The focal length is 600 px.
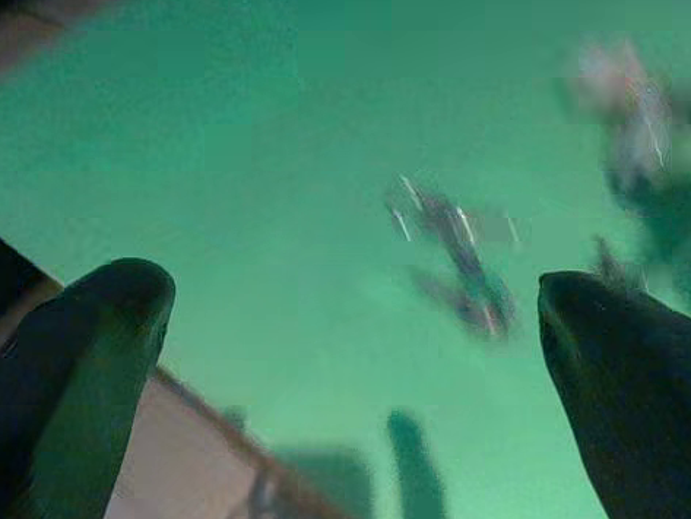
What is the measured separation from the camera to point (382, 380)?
10.96 inches

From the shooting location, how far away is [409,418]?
267 mm

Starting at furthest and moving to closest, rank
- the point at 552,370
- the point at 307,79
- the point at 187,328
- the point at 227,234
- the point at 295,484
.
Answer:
the point at 307,79, the point at 227,234, the point at 187,328, the point at 295,484, the point at 552,370

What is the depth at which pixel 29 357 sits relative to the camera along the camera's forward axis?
0.07 m

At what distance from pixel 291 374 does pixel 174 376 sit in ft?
0.19

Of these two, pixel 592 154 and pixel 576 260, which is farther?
pixel 592 154

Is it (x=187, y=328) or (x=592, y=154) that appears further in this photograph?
(x=592, y=154)

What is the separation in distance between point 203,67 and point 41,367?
16.15 inches

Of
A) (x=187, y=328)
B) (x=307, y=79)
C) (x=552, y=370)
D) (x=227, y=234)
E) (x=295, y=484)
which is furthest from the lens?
(x=307, y=79)

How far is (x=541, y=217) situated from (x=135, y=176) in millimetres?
246

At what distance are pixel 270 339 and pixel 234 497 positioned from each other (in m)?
0.55

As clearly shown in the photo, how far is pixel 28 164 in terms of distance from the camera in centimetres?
38.4

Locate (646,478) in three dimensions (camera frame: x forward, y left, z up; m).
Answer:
(0.073, -0.035, -0.026)

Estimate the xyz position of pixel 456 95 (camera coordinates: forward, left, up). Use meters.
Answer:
(0.394, -0.073, 0.108)

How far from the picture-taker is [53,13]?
76.1 cm

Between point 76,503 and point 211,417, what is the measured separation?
20.9 cm

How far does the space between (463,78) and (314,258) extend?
177mm

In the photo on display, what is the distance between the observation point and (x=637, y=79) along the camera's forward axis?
36.2cm

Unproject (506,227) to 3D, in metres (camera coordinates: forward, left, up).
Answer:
(0.324, -0.086, 0.017)

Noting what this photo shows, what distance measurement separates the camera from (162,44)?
46.0cm

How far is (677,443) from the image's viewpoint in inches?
2.65

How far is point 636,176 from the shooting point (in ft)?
1.09

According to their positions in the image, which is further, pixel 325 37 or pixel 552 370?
pixel 325 37
